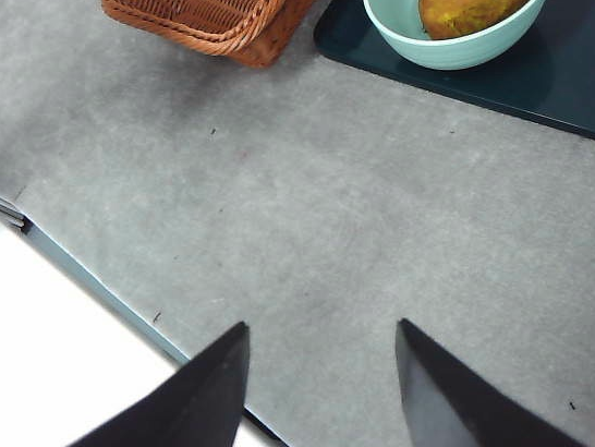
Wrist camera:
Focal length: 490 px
Which has more distance from the camera: the spot at (124, 3) or the spot at (425, 429)?
Answer: The spot at (124, 3) is more distant.
Identify the one closer to the camera: the spot at (259, 164) or the spot at (379, 336).
Answer: The spot at (379, 336) is nearer the lens.
How far is the spot at (123, 69) from the spot at (379, 336)?
Answer: ~37.4cm
please estimate depth for the spot at (109, 399)
Answer: Maybe 35.7cm.
When you look at this picture and think about how far things are from the camera, which would you say is nearer, the spot at (123, 69) or the spot at (278, 51)?
Answer: The spot at (278, 51) sits closer.
